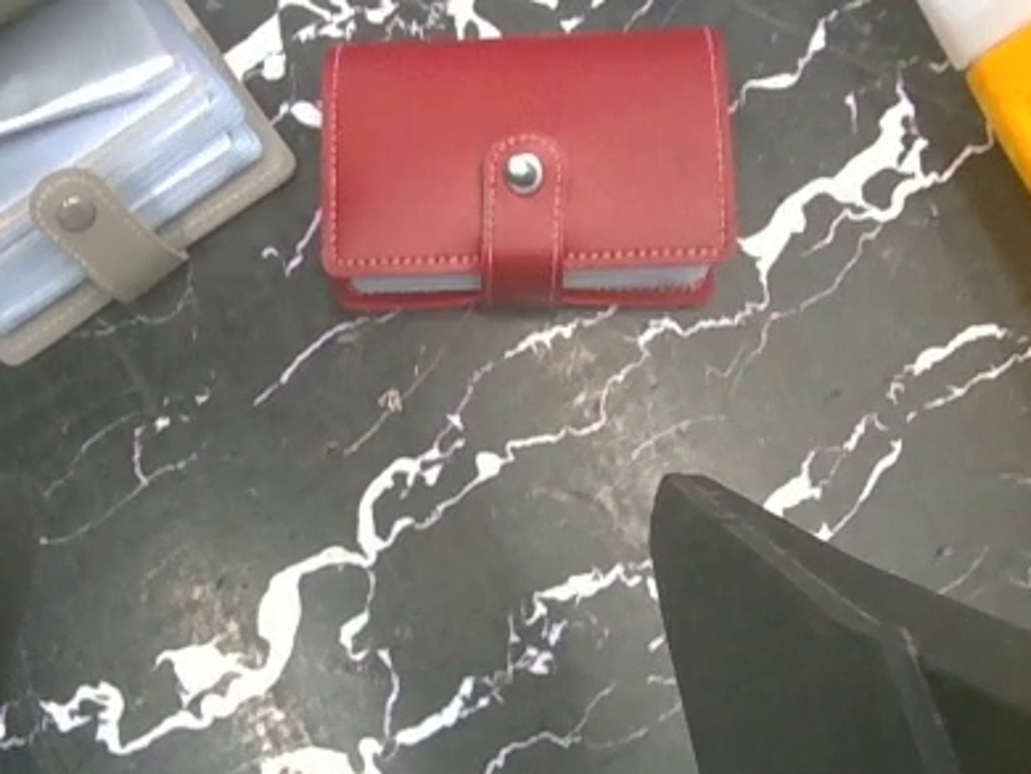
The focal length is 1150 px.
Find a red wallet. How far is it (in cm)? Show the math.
Pixel: (530, 186)
Opposite edges: (323, 170), (727, 167)
Size in the image = sqrt((727 - 323)**2 + (170 - 167)**2) = 404 px
Actual size ~ 10.2 cm
Depth = focal length * actual size / size in the image = 1150 * 10.2 / 404 = 29.0 cm
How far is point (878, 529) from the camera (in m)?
0.30
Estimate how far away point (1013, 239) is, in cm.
30.6
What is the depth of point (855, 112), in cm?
31.8
